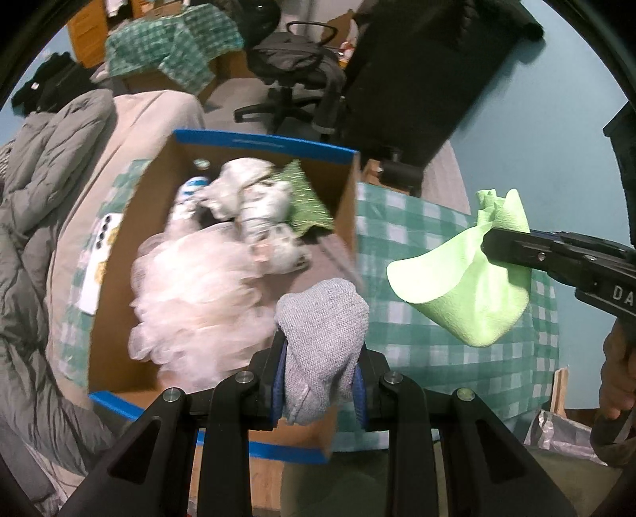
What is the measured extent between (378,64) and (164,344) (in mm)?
1018

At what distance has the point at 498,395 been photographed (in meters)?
0.30

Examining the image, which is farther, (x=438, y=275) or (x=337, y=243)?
(x=337, y=243)

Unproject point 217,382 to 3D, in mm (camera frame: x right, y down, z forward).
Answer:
(-78, 90, 166)

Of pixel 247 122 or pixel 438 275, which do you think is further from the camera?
pixel 247 122

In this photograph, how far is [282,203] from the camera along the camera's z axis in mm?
187

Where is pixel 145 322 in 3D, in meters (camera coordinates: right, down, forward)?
(-0.134, 0.042, 0.153)

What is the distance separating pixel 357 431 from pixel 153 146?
0.99 m

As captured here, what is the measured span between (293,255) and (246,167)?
9.6 centimetres

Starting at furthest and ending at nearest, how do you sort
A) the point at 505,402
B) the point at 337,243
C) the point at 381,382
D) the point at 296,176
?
the point at 505,402
the point at 296,176
the point at 337,243
the point at 381,382

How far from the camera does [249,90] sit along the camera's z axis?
1411 millimetres

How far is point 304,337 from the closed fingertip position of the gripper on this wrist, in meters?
0.04

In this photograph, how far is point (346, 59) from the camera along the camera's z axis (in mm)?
1329

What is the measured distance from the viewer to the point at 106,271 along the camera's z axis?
0.544ft

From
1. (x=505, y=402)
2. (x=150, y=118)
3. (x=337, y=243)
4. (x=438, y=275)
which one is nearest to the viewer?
(x=438, y=275)

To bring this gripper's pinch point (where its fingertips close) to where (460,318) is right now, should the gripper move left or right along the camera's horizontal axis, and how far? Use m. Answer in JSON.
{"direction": "right", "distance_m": 0.073}

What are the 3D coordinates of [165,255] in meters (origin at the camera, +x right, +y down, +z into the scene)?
(-0.127, -0.011, 0.178)

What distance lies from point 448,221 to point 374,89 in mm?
744

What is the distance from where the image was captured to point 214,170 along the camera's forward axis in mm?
295

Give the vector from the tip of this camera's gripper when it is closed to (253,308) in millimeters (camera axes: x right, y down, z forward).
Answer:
(-52, -2, 63)

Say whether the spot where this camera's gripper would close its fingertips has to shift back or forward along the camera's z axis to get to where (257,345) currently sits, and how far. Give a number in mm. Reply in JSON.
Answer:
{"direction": "forward", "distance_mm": 55}

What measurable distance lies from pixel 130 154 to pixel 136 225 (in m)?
0.70

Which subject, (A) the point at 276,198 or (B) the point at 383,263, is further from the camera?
(B) the point at 383,263

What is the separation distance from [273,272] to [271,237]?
26 mm

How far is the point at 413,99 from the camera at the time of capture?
77.7 centimetres

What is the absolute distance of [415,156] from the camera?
1.11m

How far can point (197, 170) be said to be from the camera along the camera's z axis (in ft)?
0.97
